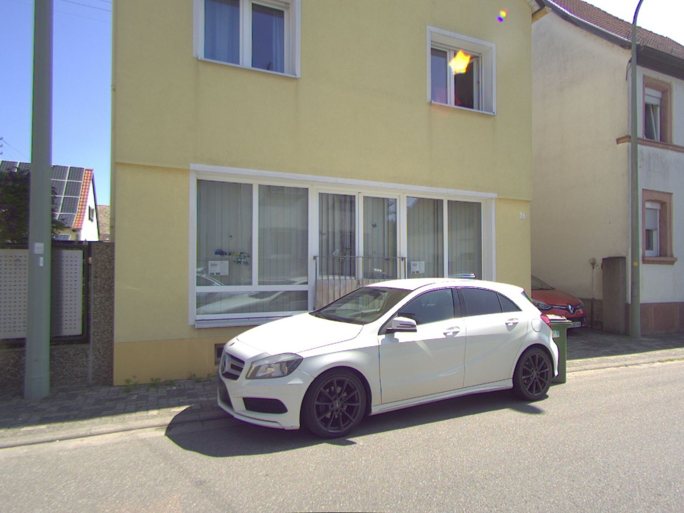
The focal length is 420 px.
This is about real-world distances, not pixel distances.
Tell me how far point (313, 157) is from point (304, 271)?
178 centimetres

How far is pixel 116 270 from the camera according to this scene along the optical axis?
558cm

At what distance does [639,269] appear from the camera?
10449 mm

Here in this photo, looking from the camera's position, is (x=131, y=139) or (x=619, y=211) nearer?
(x=131, y=139)

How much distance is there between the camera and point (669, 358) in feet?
25.3

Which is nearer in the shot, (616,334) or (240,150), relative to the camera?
(240,150)

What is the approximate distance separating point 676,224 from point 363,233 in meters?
9.02

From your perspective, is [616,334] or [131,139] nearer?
[131,139]

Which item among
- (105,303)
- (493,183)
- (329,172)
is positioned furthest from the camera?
(493,183)

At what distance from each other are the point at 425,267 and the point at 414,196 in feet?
4.38

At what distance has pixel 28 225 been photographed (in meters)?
4.95

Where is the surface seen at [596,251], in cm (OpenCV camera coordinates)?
(650, -12, 1083)

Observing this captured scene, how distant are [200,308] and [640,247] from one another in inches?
413

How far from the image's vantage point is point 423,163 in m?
7.55

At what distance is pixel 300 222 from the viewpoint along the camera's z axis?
7133 mm

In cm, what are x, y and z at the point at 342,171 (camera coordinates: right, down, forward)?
(0, -133, 686)

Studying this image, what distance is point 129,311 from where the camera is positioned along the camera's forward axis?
18.5ft

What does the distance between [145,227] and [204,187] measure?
1105 millimetres

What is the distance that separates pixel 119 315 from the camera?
18.3 feet

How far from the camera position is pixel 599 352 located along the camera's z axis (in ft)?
26.4

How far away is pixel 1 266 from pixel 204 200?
266 cm

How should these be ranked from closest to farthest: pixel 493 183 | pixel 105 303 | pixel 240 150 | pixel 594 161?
pixel 105 303 < pixel 240 150 < pixel 493 183 < pixel 594 161

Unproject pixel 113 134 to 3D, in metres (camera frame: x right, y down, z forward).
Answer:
(-3.01, -1.55, 5.54)
